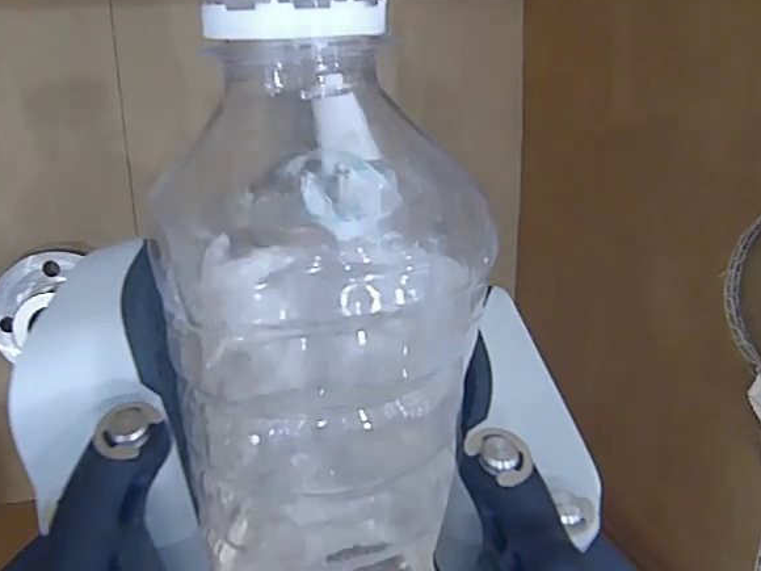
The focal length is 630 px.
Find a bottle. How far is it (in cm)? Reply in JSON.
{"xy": [322, 247], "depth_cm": 9.4}
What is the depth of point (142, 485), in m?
0.089
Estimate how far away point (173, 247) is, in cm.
10.2
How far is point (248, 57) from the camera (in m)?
0.098
